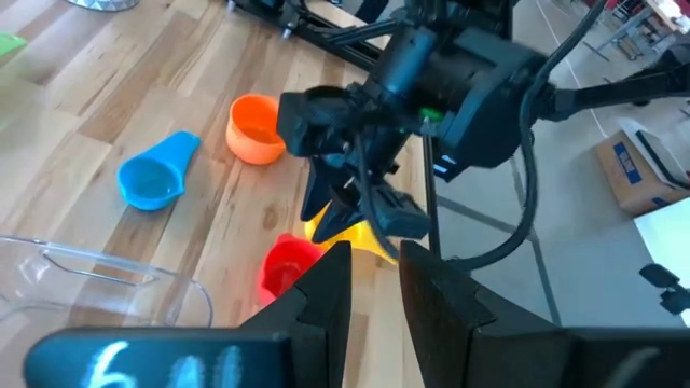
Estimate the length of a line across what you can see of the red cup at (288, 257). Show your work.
Physical size ~ 7.5 cm
Edges: (258, 288), (306, 240)
Apparent size = sqrt((306 - 258)**2 + (288 - 240)**2) = 68 px
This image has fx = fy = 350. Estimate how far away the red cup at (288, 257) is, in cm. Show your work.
Depth = focal length * physical size / apparent size = 350 * 7.5 / 68 = 38.6 cm
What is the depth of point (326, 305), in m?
0.066
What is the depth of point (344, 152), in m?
0.274
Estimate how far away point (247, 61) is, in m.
0.576
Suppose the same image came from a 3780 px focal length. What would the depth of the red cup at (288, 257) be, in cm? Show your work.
Depth = focal length * physical size / apparent size = 3780 * 7.5 / 68 = 416.9 cm
